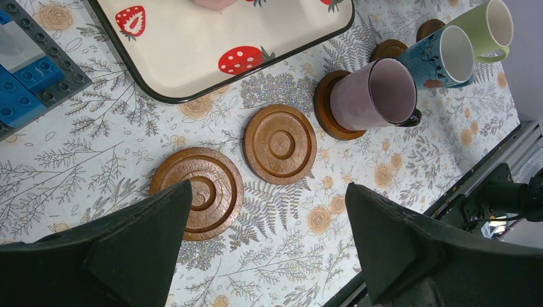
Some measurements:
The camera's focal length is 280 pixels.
Of the pale pink cup at (385, 97) and the coaster at (200, 165), nearest the camera position is the coaster.
From where the picture was taken, the green cup at (485, 22) is about 44 cm away.
The width across the pale pink cup at (385, 97) works out to 12 cm.
